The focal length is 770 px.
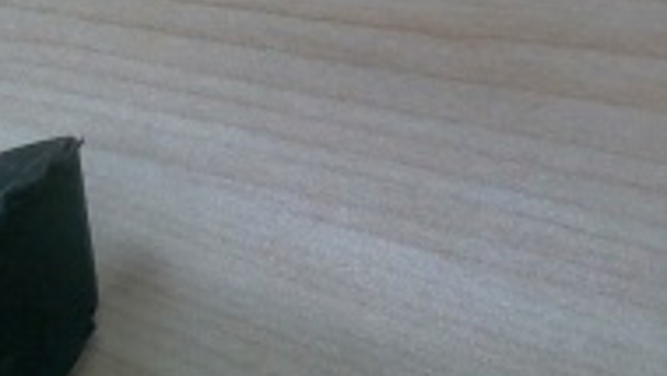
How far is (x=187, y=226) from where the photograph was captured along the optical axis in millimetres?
103

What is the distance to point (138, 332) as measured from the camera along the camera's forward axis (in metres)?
0.098

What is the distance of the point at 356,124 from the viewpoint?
0.107m

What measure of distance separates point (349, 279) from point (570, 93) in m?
0.041

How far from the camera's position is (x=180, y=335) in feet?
0.321

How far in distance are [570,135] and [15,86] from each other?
0.080 metres

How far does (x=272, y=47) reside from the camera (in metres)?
0.113

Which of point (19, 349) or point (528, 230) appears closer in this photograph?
point (19, 349)

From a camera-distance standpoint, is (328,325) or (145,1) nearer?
(328,325)

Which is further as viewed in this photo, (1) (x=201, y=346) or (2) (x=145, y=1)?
(2) (x=145, y=1)

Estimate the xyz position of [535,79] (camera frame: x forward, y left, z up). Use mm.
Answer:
(107, -29, 16)

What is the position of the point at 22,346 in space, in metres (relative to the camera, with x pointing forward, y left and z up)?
(0.076, 0.029, -0.015)

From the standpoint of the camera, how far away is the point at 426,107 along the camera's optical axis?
10.7 centimetres

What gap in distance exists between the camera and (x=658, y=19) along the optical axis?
4.32 inches

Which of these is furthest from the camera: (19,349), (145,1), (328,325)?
(145,1)

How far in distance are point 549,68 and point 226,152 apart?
0.048 m

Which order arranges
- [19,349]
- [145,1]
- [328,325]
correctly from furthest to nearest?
[145,1], [328,325], [19,349]

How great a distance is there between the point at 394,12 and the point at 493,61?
0.055 ft

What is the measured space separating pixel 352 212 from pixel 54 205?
0.038m

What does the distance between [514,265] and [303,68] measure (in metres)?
0.041

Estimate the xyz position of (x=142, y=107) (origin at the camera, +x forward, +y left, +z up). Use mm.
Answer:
(110, 27, 12)

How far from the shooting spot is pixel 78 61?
0.374 feet

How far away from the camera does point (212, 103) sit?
0.360ft
